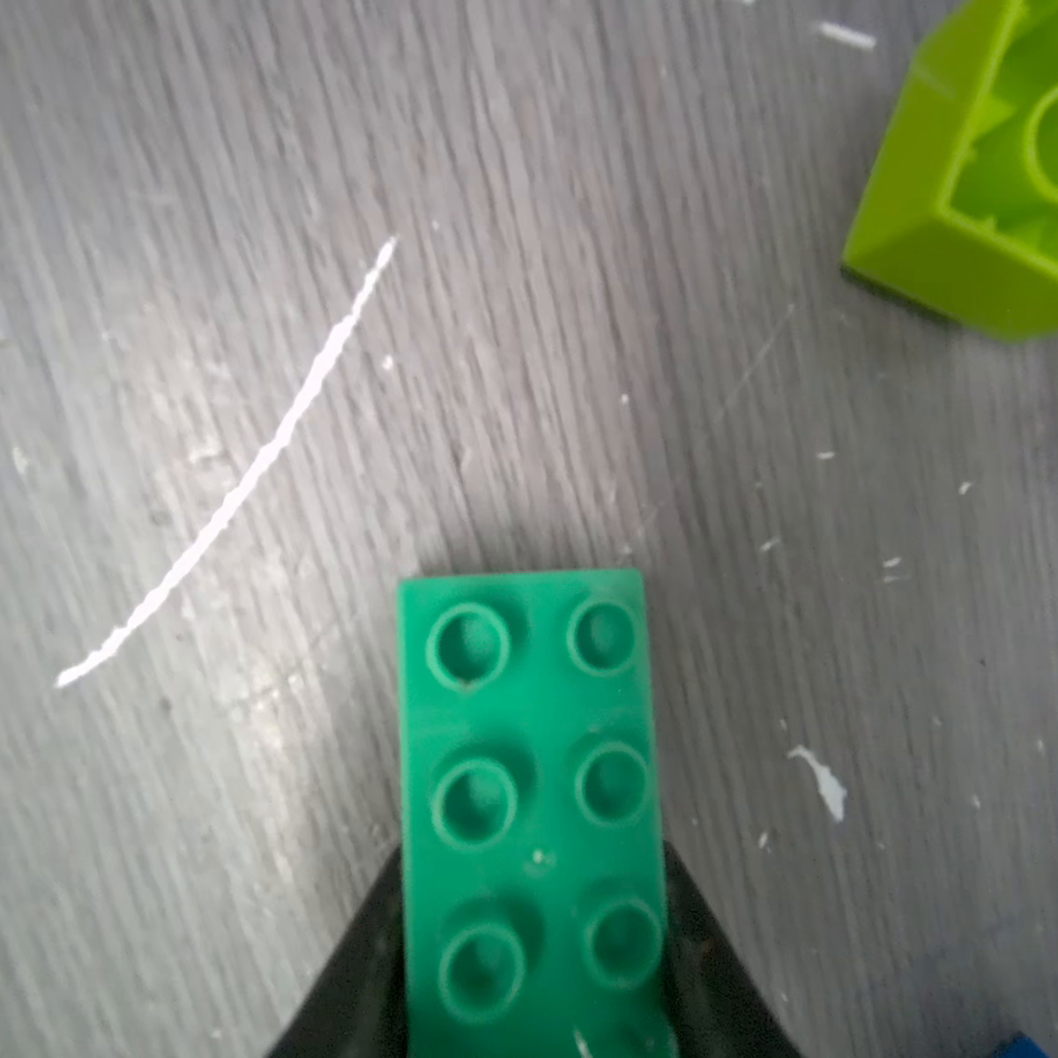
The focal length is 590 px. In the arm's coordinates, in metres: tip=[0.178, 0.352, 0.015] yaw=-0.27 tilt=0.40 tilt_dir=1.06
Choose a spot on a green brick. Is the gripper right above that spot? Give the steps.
Green brick: pixel (532, 824)
Where the gripper would land: (548, 871)
Gap right in the image ≈ -0.005 m
Gap up in the image ≈ 0.021 m
Image right, in the arm's axes = (cos(yaw), sin(yaw)) = (cos(-0.27), sin(-0.27)) = (0.964, -0.267)
Image up, in the arm's axes = (-sin(yaw), cos(yaw)) = (0.267, 0.964)
Move = gap right · image right + gap up · image up = -0.005 · (0.964, -0.267) + 0.021 · (0.267, 0.964) = (0.001, 0.022) m
Goal = tip + move = (0.178, 0.352) + (0.001, 0.022) = (0.179, 0.374) m
Distance to move = √(0.001² + 0.022²) = 0.022 m
Lined up (within 0.02 m)? 0.022 ≥ 0.02, so no
